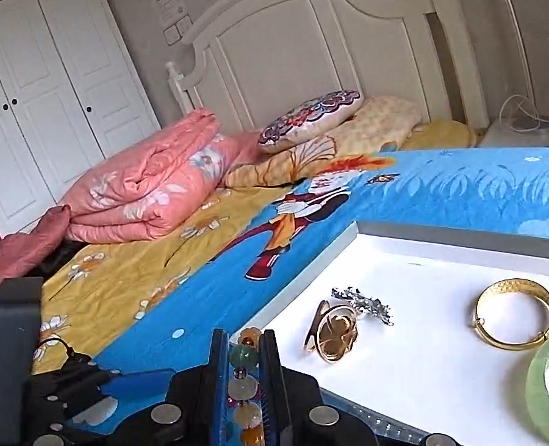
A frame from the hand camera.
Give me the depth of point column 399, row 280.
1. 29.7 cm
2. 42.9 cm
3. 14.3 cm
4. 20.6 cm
1. 29.7 cm
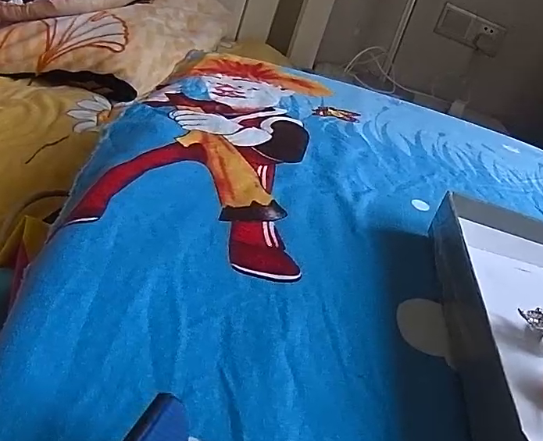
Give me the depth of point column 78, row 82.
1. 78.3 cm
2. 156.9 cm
1. 78.3 cm
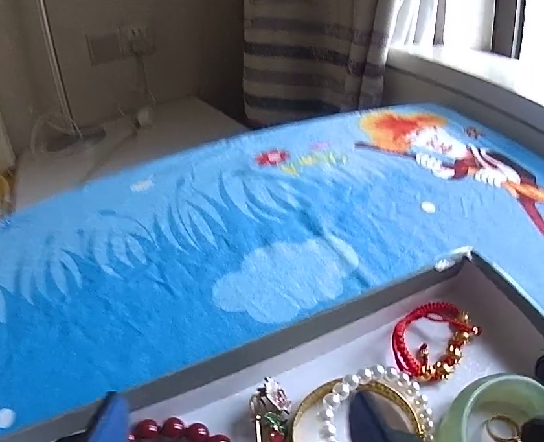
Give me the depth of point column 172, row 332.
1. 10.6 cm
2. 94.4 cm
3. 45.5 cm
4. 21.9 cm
4. 21.9 cm
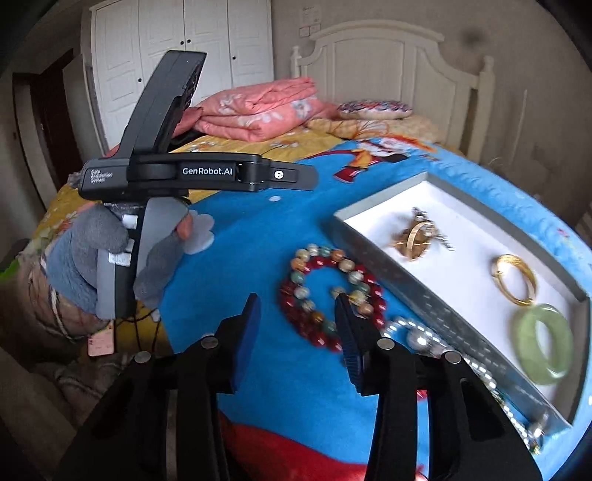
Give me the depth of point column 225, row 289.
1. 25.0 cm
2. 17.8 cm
2. 17.8 cm
